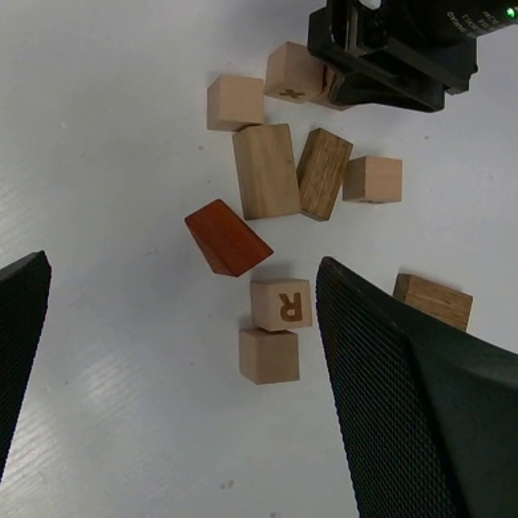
Based on the image, should the gripper go right or left to steer clear of the red-brown block at pixel (233, 249)? left
Determine whether the plain cube at pixel (235, 98) lies to the right or left of the gripper in image coordinates. right
The red-brown block at pixel (233, 249) remains still. In the picture, must the plain cube at pixel (235, 98) travel down or up to get to it? down
